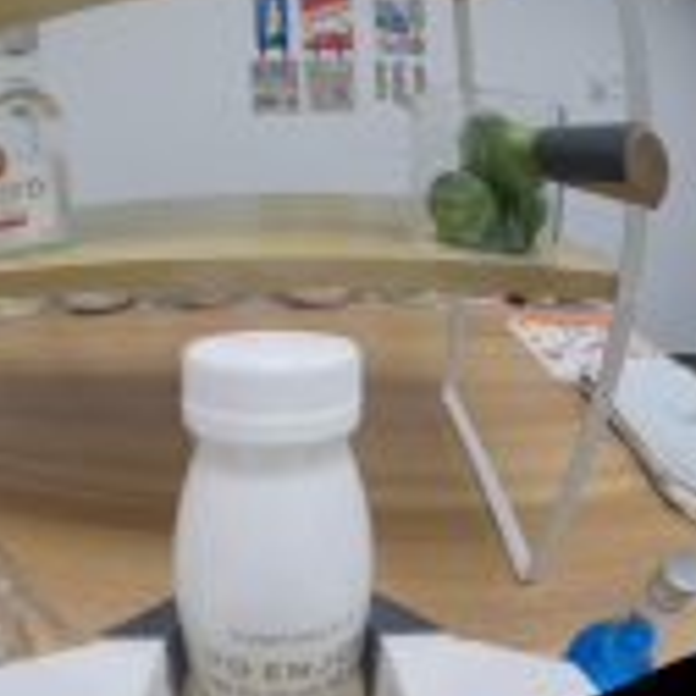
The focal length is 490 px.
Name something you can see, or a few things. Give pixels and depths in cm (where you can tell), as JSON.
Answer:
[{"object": "small bottle", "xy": [676, 577]}, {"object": "blue cap", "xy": [610, 649], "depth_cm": 11.7}, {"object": "wooden table", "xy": [140, 433], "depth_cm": 32.6}, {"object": "white plastic bottle", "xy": [273, 571], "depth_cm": 8.5}, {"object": "two-level wooden shelf rack", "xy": [196, 251], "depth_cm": 15.0}, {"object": "labelled bottle", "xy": [13, 190], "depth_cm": 14.0}]

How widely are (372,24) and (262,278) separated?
1985 mm

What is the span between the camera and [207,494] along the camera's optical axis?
0.289 ft

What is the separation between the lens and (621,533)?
0.817 ft

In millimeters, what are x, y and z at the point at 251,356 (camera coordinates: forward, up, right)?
(86, -1, -17)

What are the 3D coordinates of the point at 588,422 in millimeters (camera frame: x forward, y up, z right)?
(178, -29, 99)

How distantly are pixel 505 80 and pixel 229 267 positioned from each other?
6.947 ft

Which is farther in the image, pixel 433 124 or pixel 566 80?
pixel 566 80

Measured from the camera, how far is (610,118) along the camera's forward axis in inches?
73.04

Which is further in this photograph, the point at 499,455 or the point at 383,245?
the point at 499,455

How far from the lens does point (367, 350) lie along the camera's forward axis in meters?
0.479

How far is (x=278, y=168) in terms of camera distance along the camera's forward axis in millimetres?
1859

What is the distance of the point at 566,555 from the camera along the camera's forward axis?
0.236 meters

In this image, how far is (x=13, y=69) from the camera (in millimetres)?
131

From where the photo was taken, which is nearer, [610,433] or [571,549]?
[571,549]

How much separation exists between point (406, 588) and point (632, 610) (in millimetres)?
131

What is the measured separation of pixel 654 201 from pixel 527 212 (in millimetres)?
53

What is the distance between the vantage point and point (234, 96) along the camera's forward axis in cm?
171.9
